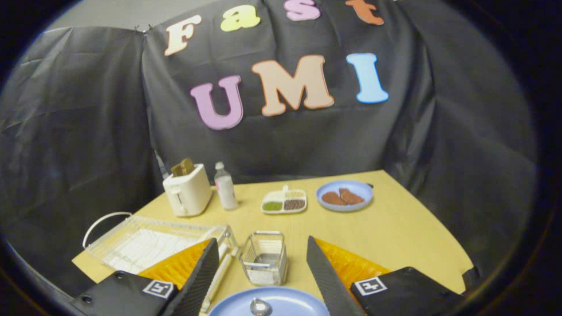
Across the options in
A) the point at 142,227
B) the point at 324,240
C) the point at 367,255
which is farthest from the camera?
the point at 142,227

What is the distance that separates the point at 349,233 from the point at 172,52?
1414 mm

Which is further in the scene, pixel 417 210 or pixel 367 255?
pixel 417 210

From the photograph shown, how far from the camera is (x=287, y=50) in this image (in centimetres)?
81.3

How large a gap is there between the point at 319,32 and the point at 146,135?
130.3 cm

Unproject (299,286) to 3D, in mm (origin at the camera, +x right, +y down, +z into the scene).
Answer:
(46, 304, 301)

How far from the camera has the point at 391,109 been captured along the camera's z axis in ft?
2.582

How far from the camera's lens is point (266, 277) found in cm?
29.3

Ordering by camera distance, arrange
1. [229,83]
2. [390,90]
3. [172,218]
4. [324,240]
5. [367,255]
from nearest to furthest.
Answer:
[367,255], [324,240], [172,218], [390,90], [229,83]

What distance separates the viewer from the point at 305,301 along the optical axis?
0.236m

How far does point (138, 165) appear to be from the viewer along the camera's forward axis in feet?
3.154

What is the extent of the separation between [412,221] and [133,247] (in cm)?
88.9

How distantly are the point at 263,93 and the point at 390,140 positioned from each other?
2.272 ft

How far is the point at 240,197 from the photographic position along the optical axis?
2.394 ft

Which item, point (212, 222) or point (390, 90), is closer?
point (212, 222)

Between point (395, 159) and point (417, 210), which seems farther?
point (395, 159)

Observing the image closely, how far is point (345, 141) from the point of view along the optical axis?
886 mm

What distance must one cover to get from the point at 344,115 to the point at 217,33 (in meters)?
0.895

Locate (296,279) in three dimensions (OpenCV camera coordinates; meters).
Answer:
(0.040, 0.297, 0.322)

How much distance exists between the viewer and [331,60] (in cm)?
79.8

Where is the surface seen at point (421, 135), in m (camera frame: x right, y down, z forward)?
(0.738, -0.148, 0.774)

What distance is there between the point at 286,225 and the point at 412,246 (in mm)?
374

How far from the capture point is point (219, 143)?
3.321 ft
